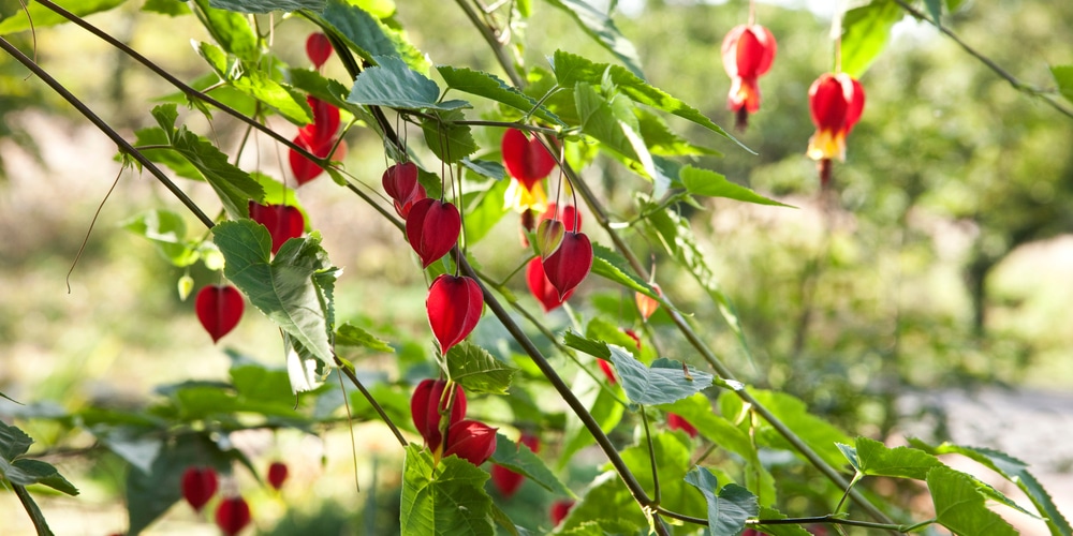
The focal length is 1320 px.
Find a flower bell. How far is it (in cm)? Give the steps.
Location: (833, 118)
Opposite edges: (821, 183), (841, 73)
Size in the image = √((841 − 821)² + (183 − 73)²) = 112 px
Physical size ≈ 4.8 cm
Depth = focal length × physical size ÷ size in the image = 1320 × 4.8 ÷ 112 = 56.6 cm
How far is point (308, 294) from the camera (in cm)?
34.5
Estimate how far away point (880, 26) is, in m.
0.580
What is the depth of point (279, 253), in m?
0.360
